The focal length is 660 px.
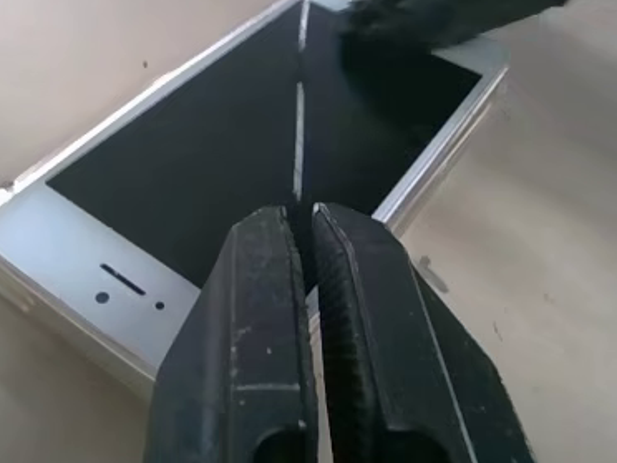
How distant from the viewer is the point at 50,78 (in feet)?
0.44

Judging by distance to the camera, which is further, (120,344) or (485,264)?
(485,264)

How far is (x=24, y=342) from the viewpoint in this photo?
10.3cm

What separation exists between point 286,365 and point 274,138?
70 millimetres

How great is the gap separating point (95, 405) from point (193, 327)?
0.126ft

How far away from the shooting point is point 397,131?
0.442ft

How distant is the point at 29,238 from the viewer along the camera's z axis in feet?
0.35

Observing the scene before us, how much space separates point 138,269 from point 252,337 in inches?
1.71

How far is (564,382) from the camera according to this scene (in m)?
0.12

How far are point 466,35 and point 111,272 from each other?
9.8 centimetres

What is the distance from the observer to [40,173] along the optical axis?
0.11 meters

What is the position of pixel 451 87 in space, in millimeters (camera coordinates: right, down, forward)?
(32, -32, 148)

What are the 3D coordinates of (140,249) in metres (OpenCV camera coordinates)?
(-0.028, 0.003, 0.106)

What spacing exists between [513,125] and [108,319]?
10.5cm

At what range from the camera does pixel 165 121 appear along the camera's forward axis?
0.410 ft

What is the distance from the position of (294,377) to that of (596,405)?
3.09 inches

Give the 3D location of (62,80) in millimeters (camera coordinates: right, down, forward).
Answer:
(-53, -33, 135)

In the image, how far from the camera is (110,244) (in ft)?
0.35

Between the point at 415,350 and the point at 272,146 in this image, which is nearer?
the point at 415,350

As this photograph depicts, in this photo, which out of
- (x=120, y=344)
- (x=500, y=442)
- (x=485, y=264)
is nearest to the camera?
(x=500, y=442)

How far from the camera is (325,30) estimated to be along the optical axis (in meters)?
0.15

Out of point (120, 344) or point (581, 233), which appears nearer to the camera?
point (120, 344)

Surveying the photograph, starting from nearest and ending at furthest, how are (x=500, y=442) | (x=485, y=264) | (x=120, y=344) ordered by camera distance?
(x=500, y=442)
(x=120, y=344)
(x=485, y=264)
